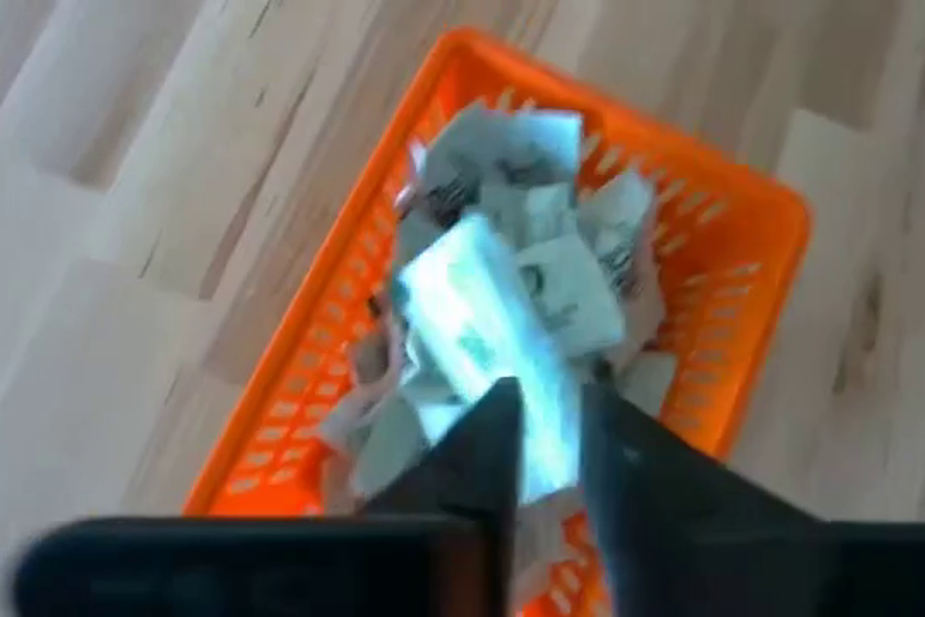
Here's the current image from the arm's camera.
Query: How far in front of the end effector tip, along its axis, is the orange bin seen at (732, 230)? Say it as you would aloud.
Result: Seven centimetres
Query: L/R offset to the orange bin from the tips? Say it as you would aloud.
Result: Six centimetres right
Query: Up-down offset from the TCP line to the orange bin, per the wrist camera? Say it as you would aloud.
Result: Two centimetres up
